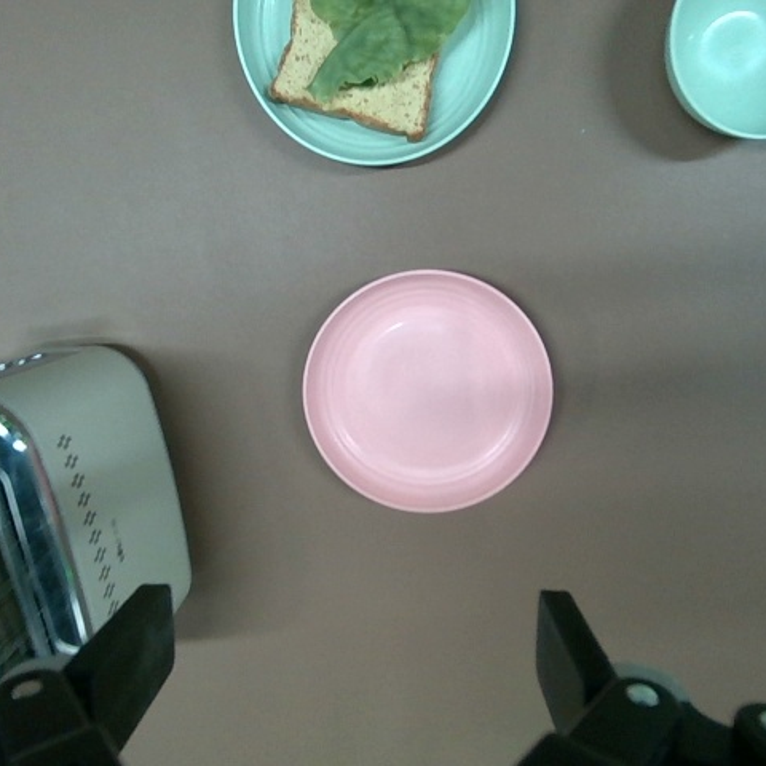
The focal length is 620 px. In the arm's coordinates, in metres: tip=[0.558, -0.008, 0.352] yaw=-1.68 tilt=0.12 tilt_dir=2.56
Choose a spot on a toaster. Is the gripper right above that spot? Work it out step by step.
Toaster: pixel (23, 509)
Spot straight below the gripper: (407, 381)
Gap right in the image ~ -0.222 m
Gap up in the image ~ -0.043 m
Image right, in the arm's axes = (cos(yaw), sin(yaw)) = (cos(-1.68), sin(-1.68)) = (-0.109, -0.994)
Image up, in the arm's axes = (-sin(yaw), cos(yaw)) = (0.994, -0.109)
Move = gap right * image right + gap up * image up = -0.222 * (-0.109, -0.994) + (-0.043) * (0.994, -0.109) = (-0.019, 0.225) m
New position = tip + move = (0.558, -0.008) + (-0.019, 0.225) = (0.539, 0.217) m
Distance to move = sqrt((-0.019)**2 + 0.225**2) = 0.226 m
Lined up (within 0.02 m)? 0.226 >= 0.02, so no
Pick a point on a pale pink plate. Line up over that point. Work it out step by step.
Pale pink plate: pixel (430, 391)
Spot straight below the gripper: (407, 381)
Gap right in the image ~ 0.019 m
Gap up in the image ~ -0.009 m
Image right, in the arm's axes = (cos(yaw), sin(yaw)) = (cos(-1.68), sin(-1.68)) = (-0.109, -0.994)
Image up, in the arm's axes = (-sin(yaw), cos(yaw)) = (0.994, -0.109)
Move = gap right * image right + gap up * image up = 0.019 * (-0.109, -0.994) + (-0.009) * (0.994, -0.109) = (-0.011, -0.018) m
New position = tip + move = (0.558, -0.008) + (-0.011, -0.018) = (0.547, -0.026) m
Distance to move = sqrt((-0.011)**2 + (-0.018)**2) = 0.021 m
Already lined up (within 0.02 m)? 0.021 >= 0.02, so no
